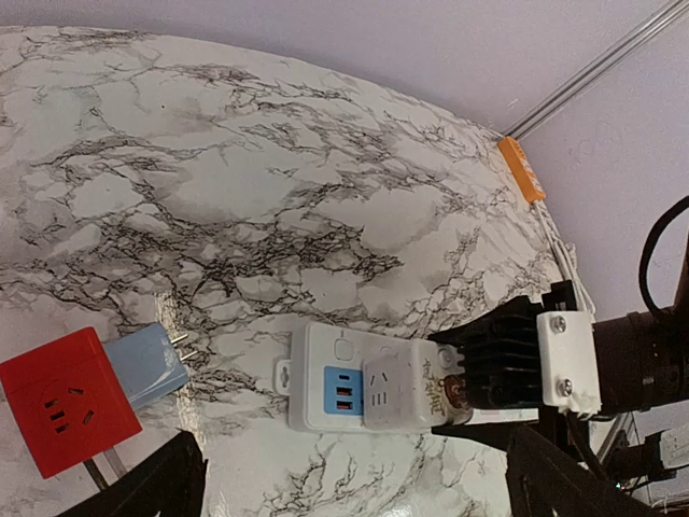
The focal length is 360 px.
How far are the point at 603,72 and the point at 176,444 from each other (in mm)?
977

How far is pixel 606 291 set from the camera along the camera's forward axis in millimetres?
685

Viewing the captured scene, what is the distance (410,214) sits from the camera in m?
0.43

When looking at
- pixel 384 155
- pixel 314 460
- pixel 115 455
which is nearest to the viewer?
pixel 115 455

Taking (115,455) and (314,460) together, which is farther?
(314,460)

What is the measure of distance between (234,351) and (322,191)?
0.622ft

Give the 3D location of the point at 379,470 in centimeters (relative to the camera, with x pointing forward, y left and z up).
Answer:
(26.4, -2.3, -16.6)

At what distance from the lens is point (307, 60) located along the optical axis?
48.1 centimetres

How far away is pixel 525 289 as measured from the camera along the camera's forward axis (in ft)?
1.73

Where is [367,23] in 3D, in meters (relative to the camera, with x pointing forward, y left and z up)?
(0.446, -0.024, 0.349)

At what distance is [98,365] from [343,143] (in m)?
0.36

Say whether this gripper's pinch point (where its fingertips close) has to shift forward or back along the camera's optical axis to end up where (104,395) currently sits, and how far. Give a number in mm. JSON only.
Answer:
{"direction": "forward", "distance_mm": 46}

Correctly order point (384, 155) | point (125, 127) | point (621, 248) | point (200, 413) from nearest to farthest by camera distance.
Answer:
point (200, 413) → point (125, 127) → point (384, 155) → point (621, 248)

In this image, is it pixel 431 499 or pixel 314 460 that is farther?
pixel 431 499

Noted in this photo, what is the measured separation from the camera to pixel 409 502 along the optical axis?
0.26m

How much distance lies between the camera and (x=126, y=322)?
21.0 centimetres

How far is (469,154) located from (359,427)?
53.7cm

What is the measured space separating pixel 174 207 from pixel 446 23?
49.4 centimetres

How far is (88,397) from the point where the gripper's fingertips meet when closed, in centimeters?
13.2

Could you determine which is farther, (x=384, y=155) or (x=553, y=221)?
(x=553, y=221)

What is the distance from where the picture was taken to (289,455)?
233 millimetres

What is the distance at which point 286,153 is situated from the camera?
36.1 cm

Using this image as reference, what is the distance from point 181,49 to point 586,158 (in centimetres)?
83.4

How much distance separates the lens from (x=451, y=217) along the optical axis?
48.4 cm

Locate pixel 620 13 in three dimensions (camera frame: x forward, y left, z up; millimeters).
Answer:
(486, -562, 525)

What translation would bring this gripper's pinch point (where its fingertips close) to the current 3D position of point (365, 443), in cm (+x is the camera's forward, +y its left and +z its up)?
(17.6, -1.0, -8.9)

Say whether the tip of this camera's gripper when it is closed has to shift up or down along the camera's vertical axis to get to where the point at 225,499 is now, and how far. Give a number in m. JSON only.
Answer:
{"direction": "down", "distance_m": 0.099}
